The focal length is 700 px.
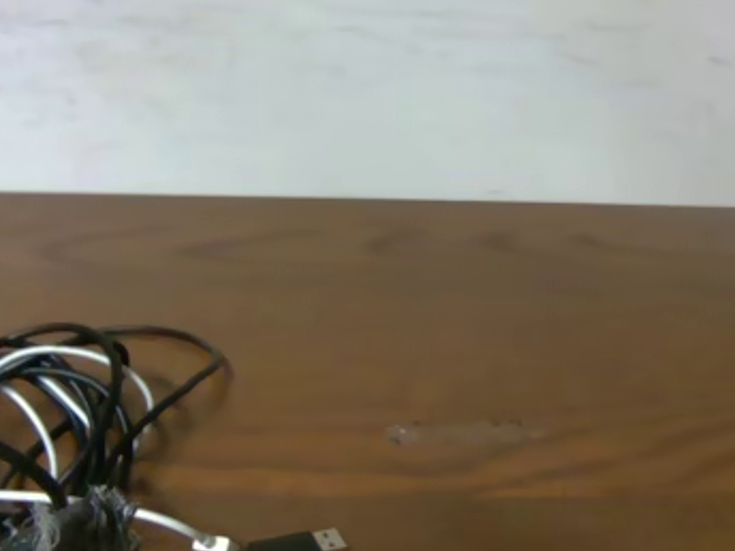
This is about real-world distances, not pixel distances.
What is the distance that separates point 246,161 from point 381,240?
14.6 centimetres

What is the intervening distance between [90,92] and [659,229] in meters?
0.480

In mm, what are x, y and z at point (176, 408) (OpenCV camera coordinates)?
(-99, 71, 377)

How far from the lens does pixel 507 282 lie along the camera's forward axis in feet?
1.607

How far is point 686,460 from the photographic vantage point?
330 millimetres

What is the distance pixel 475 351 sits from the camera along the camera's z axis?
418mm

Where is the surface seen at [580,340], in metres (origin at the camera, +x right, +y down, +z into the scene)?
(0.135, 0.041, 0.425)

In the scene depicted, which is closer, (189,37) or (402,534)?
(402,534)

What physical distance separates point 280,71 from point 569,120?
0.241 m

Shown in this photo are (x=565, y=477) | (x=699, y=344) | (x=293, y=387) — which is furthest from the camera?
(x=699, y=344)

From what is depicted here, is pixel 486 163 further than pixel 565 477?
Yes

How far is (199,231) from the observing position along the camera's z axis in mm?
566

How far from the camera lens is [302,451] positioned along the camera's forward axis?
1.134 ft

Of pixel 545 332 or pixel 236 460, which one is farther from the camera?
pixel 545 332

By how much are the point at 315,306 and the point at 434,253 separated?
4.47 inches

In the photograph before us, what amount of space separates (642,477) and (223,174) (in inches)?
17.18

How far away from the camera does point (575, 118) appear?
58.0 cm

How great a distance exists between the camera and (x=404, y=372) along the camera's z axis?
0.400 metres

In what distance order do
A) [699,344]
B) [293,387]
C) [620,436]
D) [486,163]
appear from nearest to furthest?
[620,436] → [293,387] → [699,344] → [486,163]

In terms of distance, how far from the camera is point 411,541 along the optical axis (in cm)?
29.5

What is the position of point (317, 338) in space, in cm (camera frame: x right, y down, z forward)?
(-2.9, 3.9, 43.4)

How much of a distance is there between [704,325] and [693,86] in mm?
234

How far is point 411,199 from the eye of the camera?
2.044 feet
